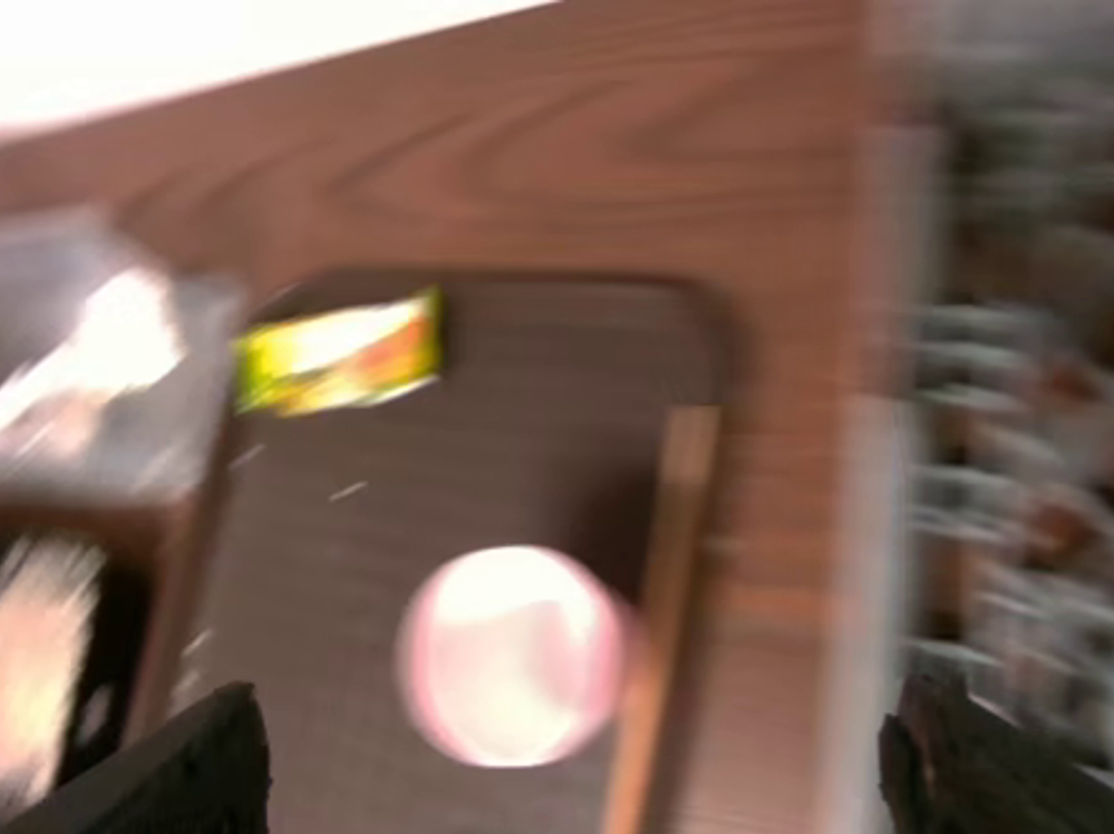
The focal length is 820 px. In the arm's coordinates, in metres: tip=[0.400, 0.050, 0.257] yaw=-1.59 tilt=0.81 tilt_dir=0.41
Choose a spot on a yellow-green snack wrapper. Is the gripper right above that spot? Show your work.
Yellow-green snack wrapper: pixel (349, 356)
Where the gripper would land: (824, 711)
Gap right in the picture ~ -0.238 m
Gap up in the picture ~ 0.183 m
Picture right, in the arm's axes = (cos(yaw), sin(yaw)) = (cos(-1.59), sin(-1.59)) = (-0.019, -1.000)
Picture up, in the arm's axes = (-sin(yaw), cos(yaw)) = (1.000, -0.019)
Move = gap right * picture right + gap up * picture up = -0.238 * (-0.019, -1.000) + 0.183 * (1.000, -0.019) = (0.188, 0.235) m
Goal = tip + move = (0.400, 0.050) + (0.188, 0.235) = (0.588, 0.285) m
Length of the move = sqrt(0.188**2 + 0.235**2) = 0.301 m
Lined up (within 0.02 m)? 0.301 >= 0.02, so no
